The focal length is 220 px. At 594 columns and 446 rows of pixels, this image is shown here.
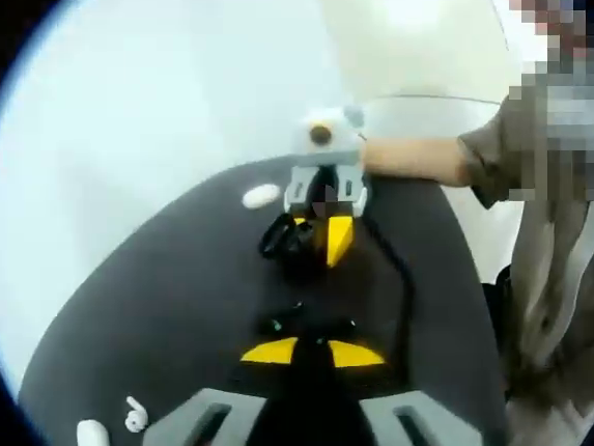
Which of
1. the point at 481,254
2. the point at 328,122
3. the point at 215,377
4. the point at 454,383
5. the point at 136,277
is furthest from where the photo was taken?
the point at 481,254

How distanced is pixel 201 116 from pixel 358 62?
0.565 meters

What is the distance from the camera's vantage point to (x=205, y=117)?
2.342ft

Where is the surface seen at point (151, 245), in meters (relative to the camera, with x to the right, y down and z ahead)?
(-0.280, 0.037, 0.354)

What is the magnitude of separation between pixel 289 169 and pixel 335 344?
18.51 inches

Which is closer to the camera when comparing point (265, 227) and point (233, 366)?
point (233, 366)

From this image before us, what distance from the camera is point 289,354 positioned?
0.088m

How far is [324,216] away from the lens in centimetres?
21.6

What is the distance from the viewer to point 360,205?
8.60 inches

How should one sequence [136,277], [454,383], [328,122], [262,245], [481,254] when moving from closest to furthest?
1. [454,383]
2. [262,245]
3. [328,122]
4. [136,277]
5. [481,254]

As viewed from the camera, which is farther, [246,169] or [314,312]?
[246,169]

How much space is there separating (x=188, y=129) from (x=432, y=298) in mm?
810

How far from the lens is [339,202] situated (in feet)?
0.715

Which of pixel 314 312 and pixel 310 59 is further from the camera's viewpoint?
pixel 310 59

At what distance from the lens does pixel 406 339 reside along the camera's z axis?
109mm

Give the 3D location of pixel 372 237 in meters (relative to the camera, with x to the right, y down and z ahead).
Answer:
(0.076, 0.014, 0.213)

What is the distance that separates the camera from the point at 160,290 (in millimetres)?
220

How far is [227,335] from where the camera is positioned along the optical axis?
14.7 centimetres

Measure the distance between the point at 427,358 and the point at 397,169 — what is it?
28.6 centimetres

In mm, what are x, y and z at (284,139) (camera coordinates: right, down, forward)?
(-45, -283, 707)

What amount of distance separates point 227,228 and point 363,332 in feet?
0.816

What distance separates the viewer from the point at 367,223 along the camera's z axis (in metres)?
0.236

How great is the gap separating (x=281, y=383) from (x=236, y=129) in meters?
0.812
